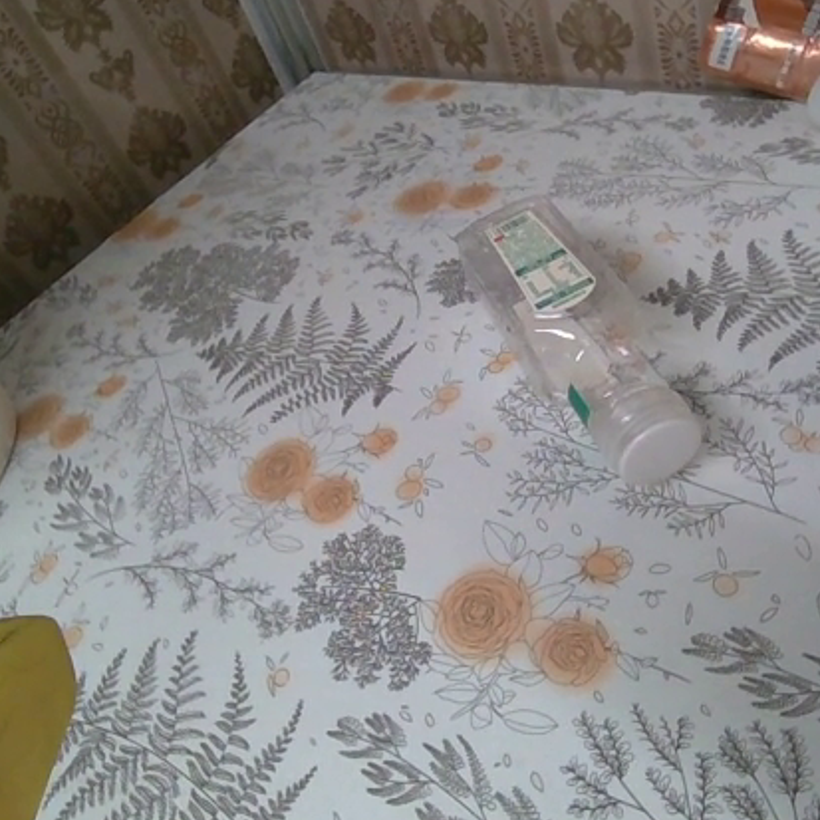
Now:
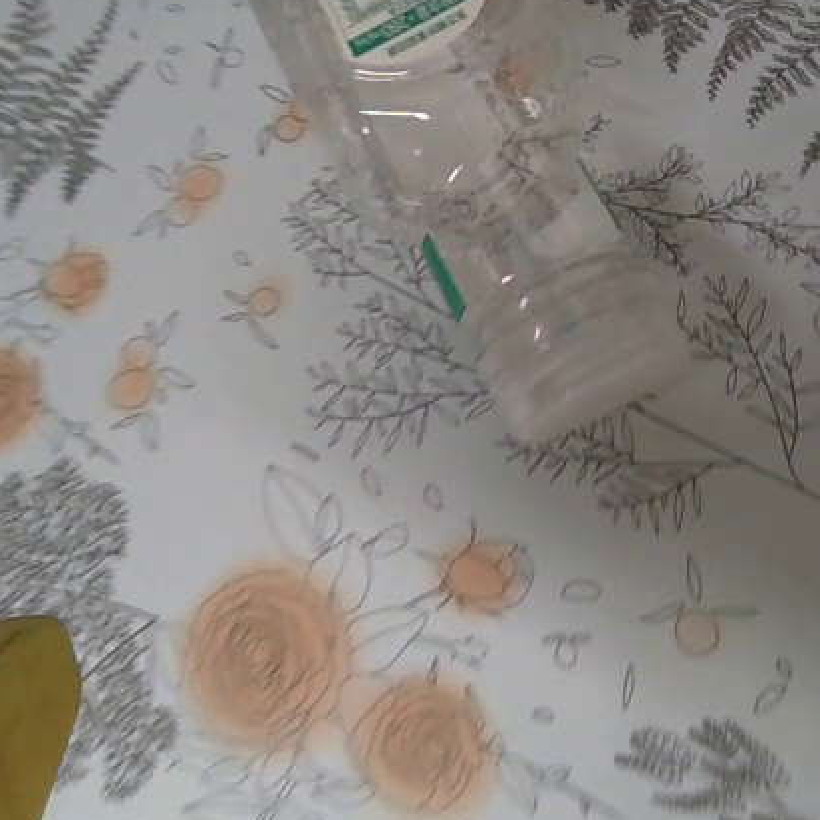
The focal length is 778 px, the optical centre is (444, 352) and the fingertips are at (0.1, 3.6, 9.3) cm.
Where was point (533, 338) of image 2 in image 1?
[619, 416]
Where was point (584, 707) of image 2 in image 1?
[664, 626]
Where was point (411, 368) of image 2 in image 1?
[563, 470]
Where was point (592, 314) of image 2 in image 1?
[647, 405]
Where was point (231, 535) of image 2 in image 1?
[463, 555]
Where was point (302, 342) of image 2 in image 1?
[503, 462]
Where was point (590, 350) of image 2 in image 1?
[647, 415]
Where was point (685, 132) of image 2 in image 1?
[706, 355]
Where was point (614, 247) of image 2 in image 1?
[658, 382]
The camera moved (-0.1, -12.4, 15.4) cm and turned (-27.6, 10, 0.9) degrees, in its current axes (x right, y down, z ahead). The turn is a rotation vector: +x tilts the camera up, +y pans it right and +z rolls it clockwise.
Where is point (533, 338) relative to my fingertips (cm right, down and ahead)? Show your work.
Same point in image 1: (619, 416)
Lens distortion: small
Corrected for the turn = (619, 416) rotated by (27.6, -10, -0.9) degrees = (484, 24)
Disparity in y = 24 - 338 = -314 px
Pixels from centre = 24 - 352 = -328 px
Depth = (focal length × move down - pixels from centre × move ahead) / disparity = (778 × (-12.4) - (-328) × 15.4) / (-314) = (-9647.2 - (-5051.2)) / (-314) = -4596 / (-314) = 14.6 cm
Right of the camera = (x - centre x) × depth / focal length = (533 - 444) × 14.6 / 778 = 1.7 cm
Down from the camera = (y - centre y) × depth / focal length = (338 - 352) × 14.6 / 778 = -0.3 cm
Offset = (right, down, depth) - fingertips = (1.7, -0.3, 14.6) - (0.1, 3.6, 9.3) = (1.6, -3.9, 5.3) cm
If I closed now, would that point be between the fingertips? no
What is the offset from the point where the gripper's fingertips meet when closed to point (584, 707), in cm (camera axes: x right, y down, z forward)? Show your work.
Same point in image 1: (664, 626)
Lens distortion: small
Corrected for the turn = (664, 626) rotated by (27.6, -10, -0.9) degrees = (515, 234)
Disparity in y = 234 - 707 = -473 px
Pixels from centre = 234 - 352 = -118 px
Depth = (focal length × move down - pixels from centre × move ahead) / disparity = (778 × (-12.4) - (-118) × 15.4) / (-473) = (-9647.2 - (-1817.2)) / (-473) = -7830 / (-473) = 16.6 cm
Right of the camera = (x - centre x) × depth / focal length = (584 - 444) × 16.6 / 778 = 3.0 cm
Down from the camera = (y - centre y) × depth / focal length = (707 - 352) × 16.6 / 778 = 7.6 cm
Offset = (right, down, depth) - fingertips = (3.0, 7.6, 16.6) - (0.1, 3.6, 9.3) = (2.9, 4.0, 7.3) cm
If I closed now, would that point be between the fingertips? no
